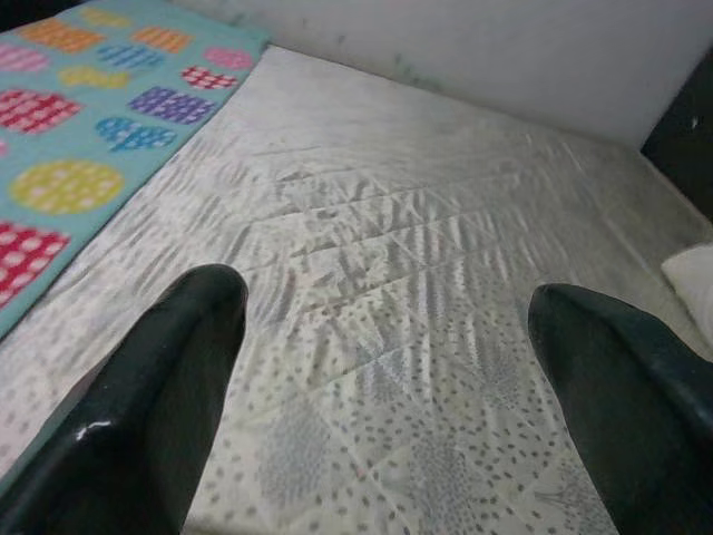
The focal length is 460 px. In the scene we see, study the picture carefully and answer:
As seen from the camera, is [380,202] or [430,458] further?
[380,202]

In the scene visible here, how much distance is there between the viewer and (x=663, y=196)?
1.197 meters

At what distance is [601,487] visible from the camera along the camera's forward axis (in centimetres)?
7.7

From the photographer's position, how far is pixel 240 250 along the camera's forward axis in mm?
608

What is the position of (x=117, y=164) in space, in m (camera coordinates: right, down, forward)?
(-0.372, -0.155, 0.685)

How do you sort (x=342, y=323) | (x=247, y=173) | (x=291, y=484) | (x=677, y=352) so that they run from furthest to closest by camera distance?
(x=247, y=173)
(x=342, y=323)
(x=291, y=484)
(x=677, y=352)

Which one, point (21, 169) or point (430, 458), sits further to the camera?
point (21, 169)

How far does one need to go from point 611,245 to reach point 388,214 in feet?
1.572

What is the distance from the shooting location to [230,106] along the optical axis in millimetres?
943

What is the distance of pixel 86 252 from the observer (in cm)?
53.8

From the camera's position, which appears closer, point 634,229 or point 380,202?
point 380,202

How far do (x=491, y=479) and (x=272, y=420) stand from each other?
0.221m

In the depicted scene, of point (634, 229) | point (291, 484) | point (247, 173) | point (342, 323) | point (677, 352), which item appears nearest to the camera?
point (677, 352)

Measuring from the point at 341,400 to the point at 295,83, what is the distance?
0.916 metres

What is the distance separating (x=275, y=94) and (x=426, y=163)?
0.390m

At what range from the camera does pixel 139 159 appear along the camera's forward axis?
71.1cm

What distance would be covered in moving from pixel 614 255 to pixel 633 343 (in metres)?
0.929

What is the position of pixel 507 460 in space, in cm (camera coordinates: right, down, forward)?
(14.8, 19.9, 46.4)

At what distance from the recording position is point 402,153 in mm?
981

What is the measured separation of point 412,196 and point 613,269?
1.300 ft

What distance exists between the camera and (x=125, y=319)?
18.89 inches

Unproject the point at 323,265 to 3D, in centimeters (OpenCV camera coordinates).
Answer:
(-5.4, -0.1, 62.6)

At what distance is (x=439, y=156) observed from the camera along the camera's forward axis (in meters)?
1.022
